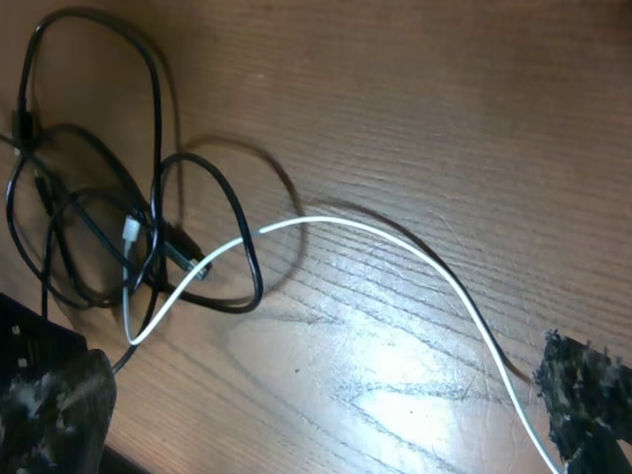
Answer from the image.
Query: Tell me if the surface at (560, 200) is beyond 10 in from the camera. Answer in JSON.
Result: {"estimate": false}
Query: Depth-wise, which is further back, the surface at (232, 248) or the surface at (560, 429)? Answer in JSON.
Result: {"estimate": "surface at (232, 248)"}
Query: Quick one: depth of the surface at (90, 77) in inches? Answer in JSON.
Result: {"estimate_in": 11.7}
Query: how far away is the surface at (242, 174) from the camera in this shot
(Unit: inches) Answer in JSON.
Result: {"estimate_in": 10.2}
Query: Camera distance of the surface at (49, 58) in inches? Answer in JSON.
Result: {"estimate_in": 12.2}
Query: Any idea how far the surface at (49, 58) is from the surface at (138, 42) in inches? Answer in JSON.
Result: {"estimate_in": 3.6}
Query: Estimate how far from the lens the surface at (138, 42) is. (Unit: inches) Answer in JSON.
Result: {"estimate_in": 10.7}
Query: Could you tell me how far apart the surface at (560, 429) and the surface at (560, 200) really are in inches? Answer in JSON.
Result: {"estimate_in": 5.2}
